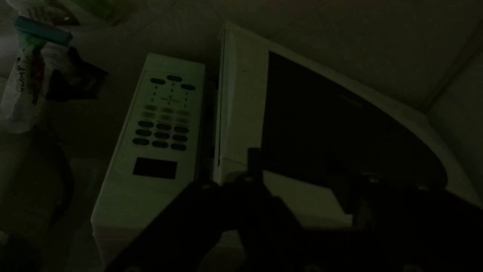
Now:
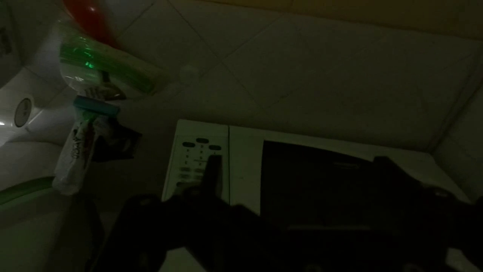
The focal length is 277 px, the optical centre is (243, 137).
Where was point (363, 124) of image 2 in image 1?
[356, 74]
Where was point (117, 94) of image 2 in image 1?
[66, 17]
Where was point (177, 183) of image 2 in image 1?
[139, 122]
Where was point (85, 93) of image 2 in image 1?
[28, 14]
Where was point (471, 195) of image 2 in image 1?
[460, 156]
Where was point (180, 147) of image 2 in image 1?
[148, 84]
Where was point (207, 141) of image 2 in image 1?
[180, 79]
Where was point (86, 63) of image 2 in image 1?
out of view
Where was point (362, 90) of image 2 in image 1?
[358, 34]
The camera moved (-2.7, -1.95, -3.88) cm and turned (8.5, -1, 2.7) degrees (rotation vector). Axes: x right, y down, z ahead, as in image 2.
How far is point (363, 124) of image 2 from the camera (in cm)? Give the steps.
Match in image 1: (356, 74)
Lens distortion: small
With the camera's turn undone = (356, 74) rotated by (-8.5, 1, -2.7) degrees = (357, 111)
Parallax in y = 111 - 124 = -13 px
Pixels from centre = 111 - 137 = -26 px
Depth = (focal length · move down - pixels from centre · move ahead) / parallax = (277 · (-1.95) - (-26) · (-3.88)) / (-13) = (-540.15 - 100.88) / (-13) = -641.03 / (-13) = 49.3 cm
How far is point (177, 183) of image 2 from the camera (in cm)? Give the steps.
Match in image 1: (139, 122)
Lens distortion: small
With the camera's turn undone = (139, 122) rotated by (-8.5, 1, -2.7) degrees = (144, 168)
Parallax in x = 144 - 177 = -33 px
Pixels from centre = 144 - 243 = -99 px
Depth = (focal length · move right - pixels from centre · move ahead) / parallax = (277 · (-2.7) - (-99) · (-3.88)) / (-33) = (-747.9 - 384.12) / (-33) = -1132.02 / (-33) = 34.3 cm
